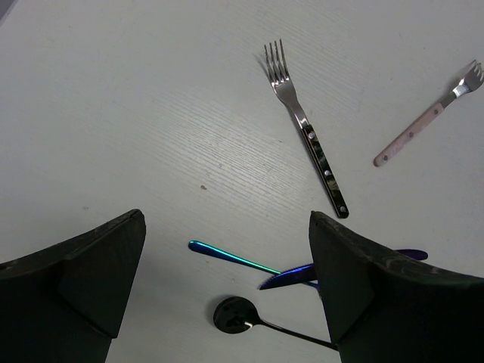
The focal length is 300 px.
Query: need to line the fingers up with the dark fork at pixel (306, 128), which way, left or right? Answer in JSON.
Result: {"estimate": "right"}
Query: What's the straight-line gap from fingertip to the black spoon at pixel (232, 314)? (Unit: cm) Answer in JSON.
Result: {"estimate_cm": 19.6}
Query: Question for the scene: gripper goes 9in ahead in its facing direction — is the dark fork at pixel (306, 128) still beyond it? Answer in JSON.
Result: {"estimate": false}
